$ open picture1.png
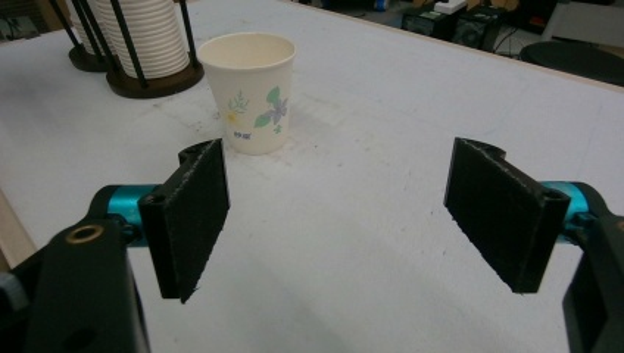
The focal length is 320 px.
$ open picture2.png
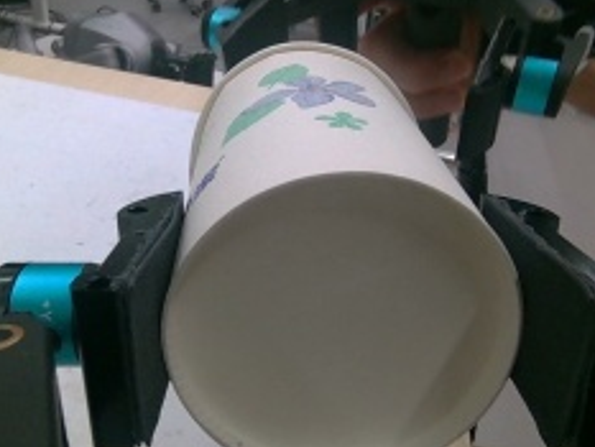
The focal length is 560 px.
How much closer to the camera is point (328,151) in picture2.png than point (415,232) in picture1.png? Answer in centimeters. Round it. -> 14 cm
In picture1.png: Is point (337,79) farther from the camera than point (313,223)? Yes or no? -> yes
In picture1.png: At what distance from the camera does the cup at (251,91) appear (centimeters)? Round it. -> about 23 cm
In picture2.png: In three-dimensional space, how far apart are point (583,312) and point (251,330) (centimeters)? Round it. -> about 4 cm
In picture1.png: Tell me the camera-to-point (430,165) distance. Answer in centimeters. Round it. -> about 26 cm
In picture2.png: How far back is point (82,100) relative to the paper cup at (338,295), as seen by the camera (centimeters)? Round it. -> about 44 cm
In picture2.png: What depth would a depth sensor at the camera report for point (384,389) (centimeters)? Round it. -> about 8 cm
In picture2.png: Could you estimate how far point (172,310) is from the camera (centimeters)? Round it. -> about 8 cm
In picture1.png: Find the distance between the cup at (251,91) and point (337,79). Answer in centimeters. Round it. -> about 17 cm
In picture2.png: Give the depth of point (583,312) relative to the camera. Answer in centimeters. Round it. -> about 7 cm
